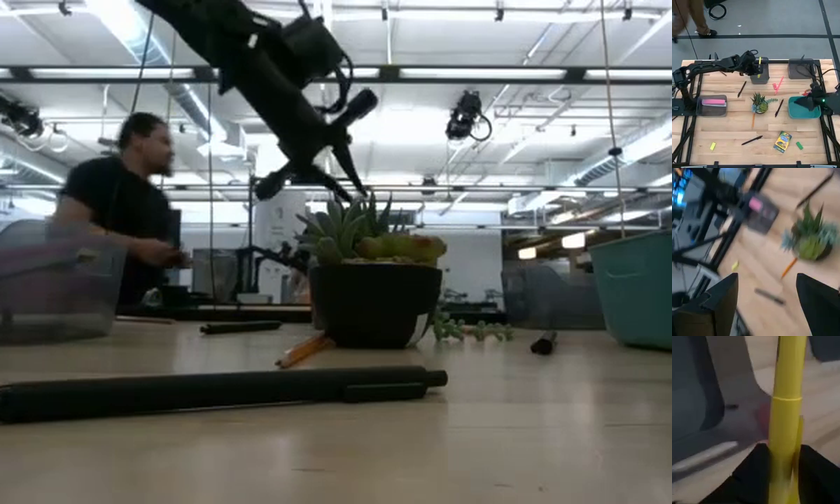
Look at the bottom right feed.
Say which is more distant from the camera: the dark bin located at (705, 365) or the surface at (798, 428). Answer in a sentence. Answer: As for the dark bin located at (705, 365) and the surface at (798, 428), the farther away is the dark bin located at (705, 365).
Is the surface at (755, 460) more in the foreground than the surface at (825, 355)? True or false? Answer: True
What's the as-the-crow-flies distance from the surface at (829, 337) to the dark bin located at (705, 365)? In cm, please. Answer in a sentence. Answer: The distance of the surface at (829, 337) from the dark bin located at (705, 365) is about 17.9 centimeters.
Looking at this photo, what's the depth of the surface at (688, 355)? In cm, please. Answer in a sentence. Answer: From the viewpoint of this photo, the surface at (688, 355) is 24.7 centimeters away.
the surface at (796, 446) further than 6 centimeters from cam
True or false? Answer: True
